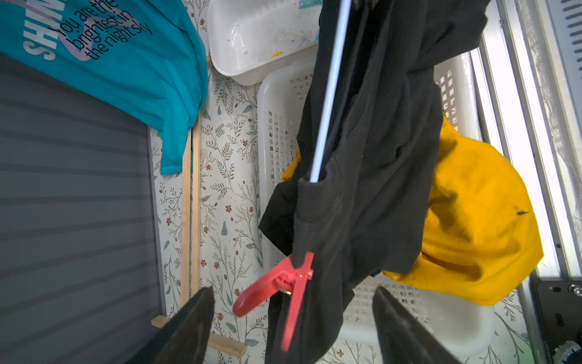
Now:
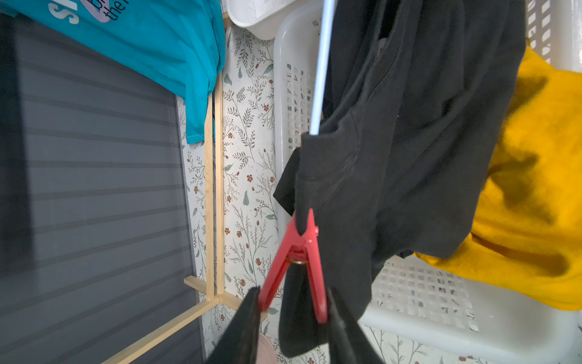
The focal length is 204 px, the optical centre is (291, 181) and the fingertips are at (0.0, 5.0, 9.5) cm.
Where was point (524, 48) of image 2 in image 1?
[442, 118]
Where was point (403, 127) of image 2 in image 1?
[367, 166]
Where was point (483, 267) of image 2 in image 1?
[431, 278]
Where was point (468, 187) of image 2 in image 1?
[417, 215]
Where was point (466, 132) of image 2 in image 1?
[412, 174]
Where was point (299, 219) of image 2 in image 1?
[296, 256]
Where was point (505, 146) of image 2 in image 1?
[437, 185]
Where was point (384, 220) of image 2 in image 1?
[357, 246]
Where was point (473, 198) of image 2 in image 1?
[421, 224]
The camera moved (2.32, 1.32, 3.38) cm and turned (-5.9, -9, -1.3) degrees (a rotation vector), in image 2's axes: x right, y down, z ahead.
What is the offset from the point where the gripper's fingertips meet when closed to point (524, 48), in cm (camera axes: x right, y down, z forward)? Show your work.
Match in image 1: (442, 118)
Lens distortion: small, but non-square pixels can throw off triangulation
Depth by eye ≈ 15.2 cm
Right of the camera ≈ 17.4 cm
Down from the camera ≈ -9.3 cm
Offset = (right, down, depth) − fingertips = (17.4, -9.3, 15.2) − (0.0, 5.0, 9.5) = (17.4, -14.3, 5.7) cm
Between the fingers? no
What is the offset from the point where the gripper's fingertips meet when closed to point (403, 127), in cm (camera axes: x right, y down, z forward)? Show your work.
Match in image 1: (367, 166)
Lens distortion: small, but non-square pixels can throw off triangulation
Depth by eye ≈ 18.5 cm
Right of the camera ≈ 10.2 cm
Down from the camera ≈ -4.6 cm
Offset = (right, down, depth) − fingertips = (10.2, -4.6, 18.5) − (0.0, 5.0, 9.5) = (10.2, -9.6, 9.0) cm
Between the fingers? no
